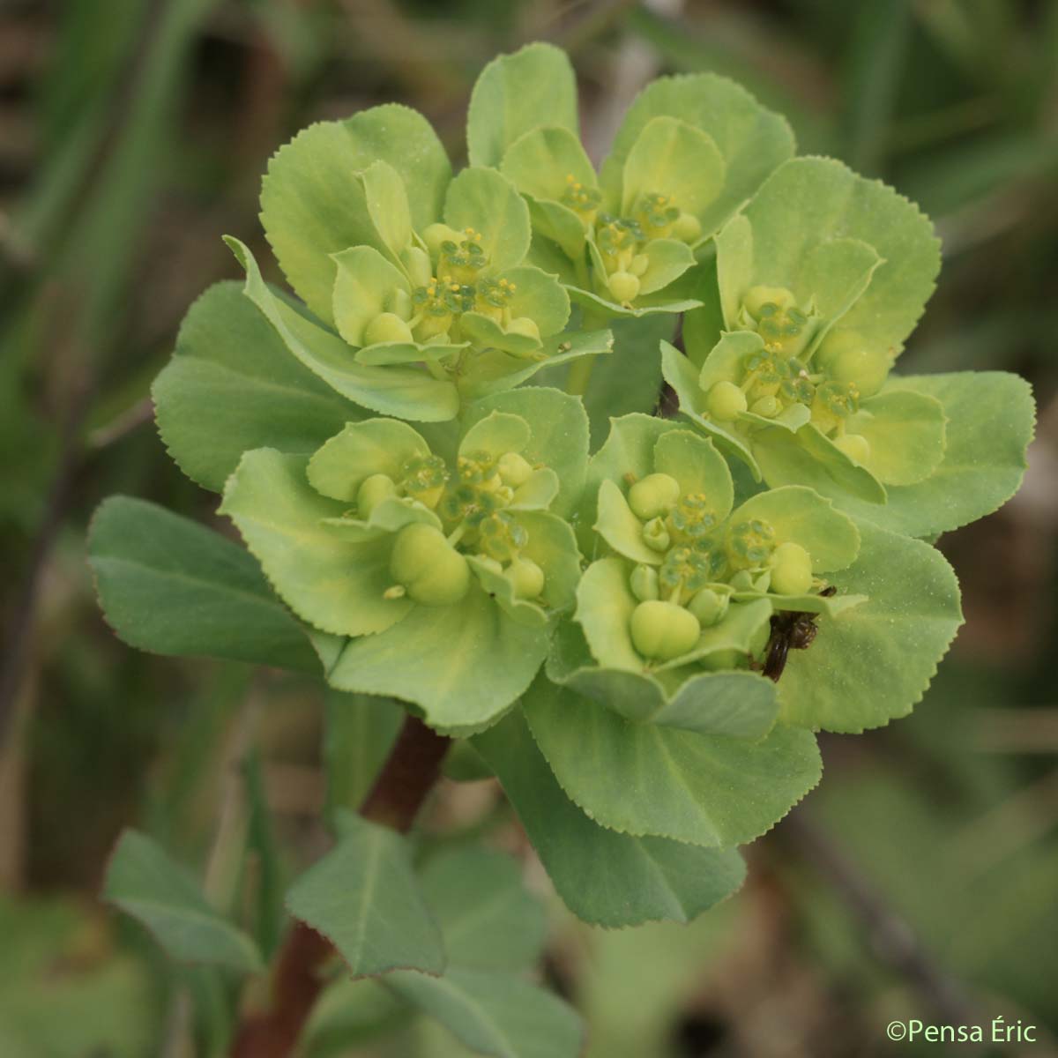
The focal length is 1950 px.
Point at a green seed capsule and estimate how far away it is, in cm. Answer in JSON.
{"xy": [428, 566], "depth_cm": 8.1}
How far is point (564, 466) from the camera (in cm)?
8.3
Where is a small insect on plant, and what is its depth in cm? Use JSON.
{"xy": [790, 636], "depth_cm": 8.3}
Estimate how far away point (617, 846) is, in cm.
8.9
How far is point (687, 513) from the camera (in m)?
0.083
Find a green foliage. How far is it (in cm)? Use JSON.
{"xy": [187, 589], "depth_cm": 9.5}
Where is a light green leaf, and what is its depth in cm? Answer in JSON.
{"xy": [668, 771], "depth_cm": 8.5}
